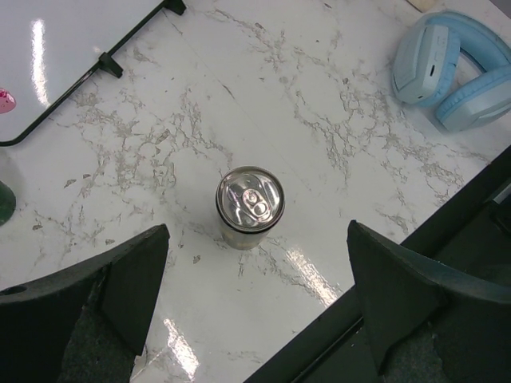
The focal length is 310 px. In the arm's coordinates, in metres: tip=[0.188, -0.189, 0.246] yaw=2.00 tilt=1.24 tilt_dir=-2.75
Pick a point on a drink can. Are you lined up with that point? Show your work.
Drink can: at (249, 206)
Spot straight below the gripper: (238, 277)
Error right in the image ≈ 0.003 m
Error up in the image ≈ 0.041 m
Image right, in the arm's axes = (cos(yaw), sin(yaw)) = (cos(2.00), sin(2.00)) = (-0.416, 0.909)
Image up, in the arm's axes = (-sin(yaw), cos(yaw)) = (-0.909, -0.416)
Move = error right × image right + error up × image up = 0.003 × (-0.416, 0.909) + 0.041 × (-0.909, -0.416) = (-0.039, -0.014) m
Goal = tip + move = (0.188, -0.189) + (-0.039, -0.014) = (0.149, -0.203) m
Length of the move = √((-0.039)² + (-0.014)²) = 0.041 m
Lined up (within 0.02 m)? 0.041 ≥ 0.02, so no
